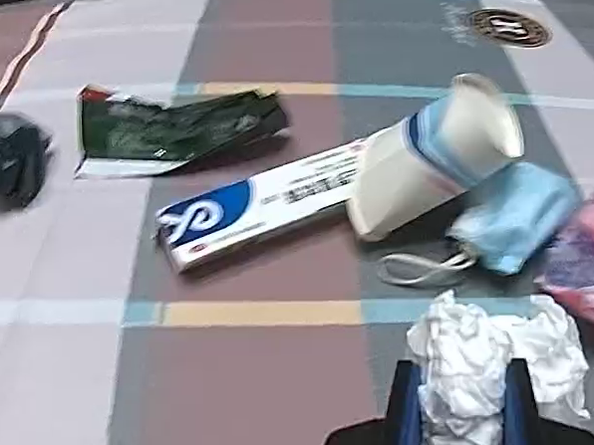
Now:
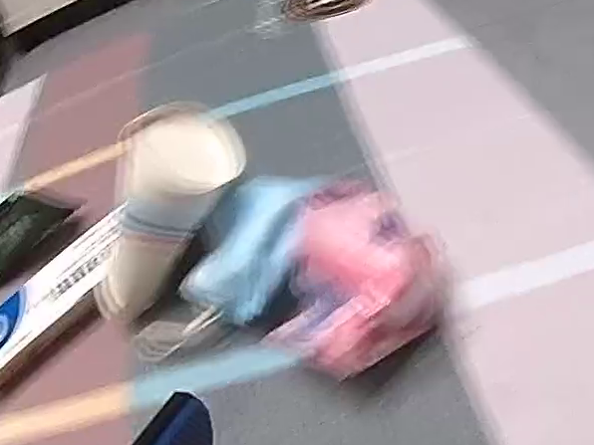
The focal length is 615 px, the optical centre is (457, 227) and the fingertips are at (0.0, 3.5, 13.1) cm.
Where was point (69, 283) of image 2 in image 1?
[304, 193]
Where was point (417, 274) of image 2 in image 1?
out of view
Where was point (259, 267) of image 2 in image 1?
[526, 232]
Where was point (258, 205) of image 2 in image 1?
[528, 184]
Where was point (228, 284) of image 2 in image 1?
[496, 238]
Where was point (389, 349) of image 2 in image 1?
out of view
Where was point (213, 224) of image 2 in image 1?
[482, 186]
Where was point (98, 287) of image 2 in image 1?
[346, 205]
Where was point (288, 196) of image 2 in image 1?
[555, 185]
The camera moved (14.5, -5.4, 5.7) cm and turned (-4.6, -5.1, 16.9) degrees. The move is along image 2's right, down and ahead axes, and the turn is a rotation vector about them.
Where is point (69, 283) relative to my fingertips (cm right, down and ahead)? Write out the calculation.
In image 1: (304, 193)
Lens distortion: too large to triangulate
Estimated depth ≈ 27.5 cm
Right of the camera ≈ -20.4 cm
Down from the camera ≈ 2.9 cm
Offset = (right, down, depth) - fingertips = (-20.4, 2.9, 27.5) - (0.0, 3.5, 13.1) = (-20.4, -0.6, 14.4) cm
Between the fingers? no
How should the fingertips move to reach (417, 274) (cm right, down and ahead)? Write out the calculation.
In image 1: out of view, so can't triangulate
Estimated depth ≈ 23.3 cm
Right of the camera = (x - centre x) · depth / focal length = (417 - 457) · 23.3 / 615 = -1.5 cm
Down from the camera = (y - centre y) · depth / focal length = (274 - 227) · 23.3 / 615 = 1.8 cm
Offset = (right, down, depth) - fingertips = (-1.5, 1.8, 23.3) - (0.0, 3.5, 13.1) = (-1.5, -1.7, 10.2) cm
Between the fingers? no
